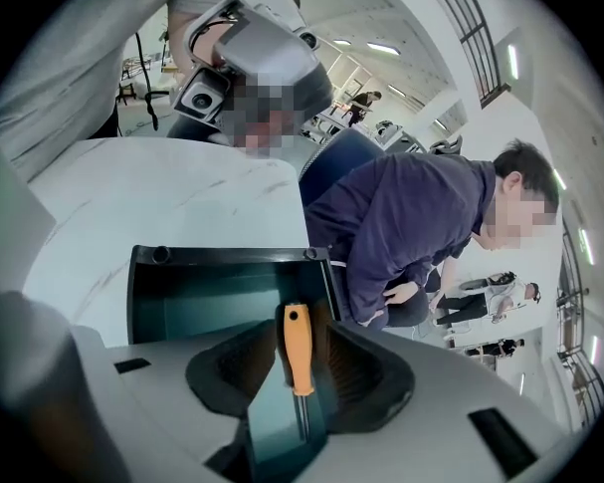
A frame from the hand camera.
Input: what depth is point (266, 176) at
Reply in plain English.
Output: Point (266, 176) lies at roughly 25.1 cm from the camera.
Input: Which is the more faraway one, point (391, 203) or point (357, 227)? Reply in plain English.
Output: Between point (357, 227) and point (391, 203), the one that lies farther from the camera is point (357, 227).
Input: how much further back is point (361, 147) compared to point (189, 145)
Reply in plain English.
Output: The front-to-back separation from point (189, 145) back to point (361, 147) is 30.3 cm.
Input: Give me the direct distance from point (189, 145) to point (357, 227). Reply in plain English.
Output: Straight-line distance, point (189, 145) to point (357, 227): 42.6 cm.
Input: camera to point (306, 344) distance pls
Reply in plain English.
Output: Seen from the camera, point (306, 344) lies at a depth of 13.0 cm.
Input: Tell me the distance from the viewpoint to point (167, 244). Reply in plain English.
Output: The distance between the camera and point (167, 244) comes out to 13.8 cm.
